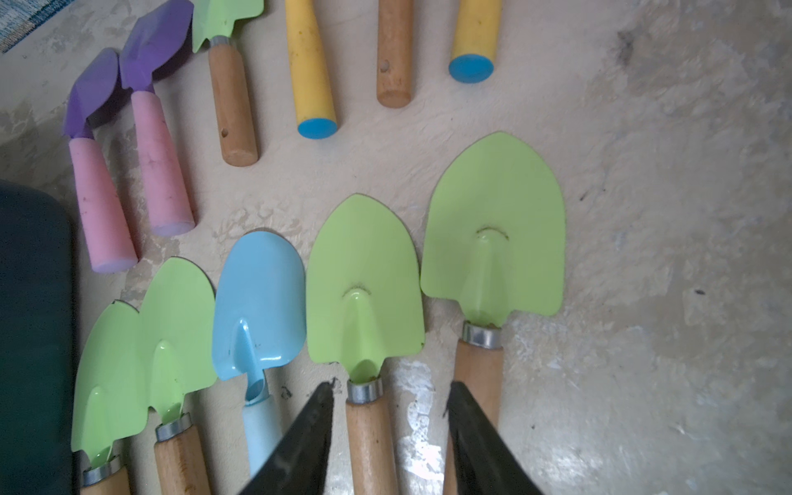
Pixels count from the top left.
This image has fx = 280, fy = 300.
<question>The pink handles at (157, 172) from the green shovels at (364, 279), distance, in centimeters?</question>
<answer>16.7 cm</answer>
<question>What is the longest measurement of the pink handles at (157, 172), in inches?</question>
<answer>4.1 in</answer>
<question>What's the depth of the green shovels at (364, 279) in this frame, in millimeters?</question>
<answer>175 mm</answer>
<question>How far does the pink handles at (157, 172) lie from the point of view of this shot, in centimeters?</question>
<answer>19.8 cm</answer>
